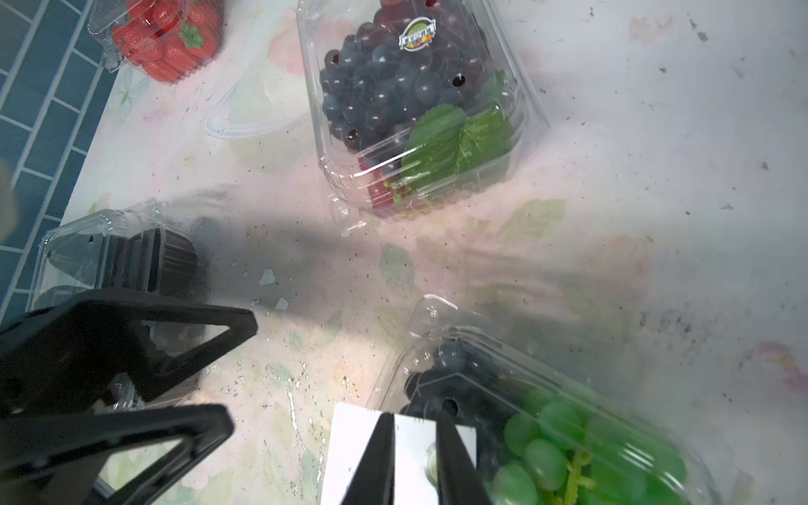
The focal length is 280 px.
In the photo, does the dark grape box at (x=427, y=114) appear to the left of the hand?
Answer:
No
In the wrist camera image, does the gripper need to move up or down to point straight at the sticker at (x=416, y=37)?
Answer:
Up
Gripper-frame vertical error to the dark grape box at (x=427, y=114)?
Answer:
0.085 m up
Sideways distance, fingertips to the sticker at (x=416, y=37)?
Answer:
0.004 m right
Distance from the jaw tips to the sticker at (x=416, y=37) along the approach axis?
Answer:
0.168 m
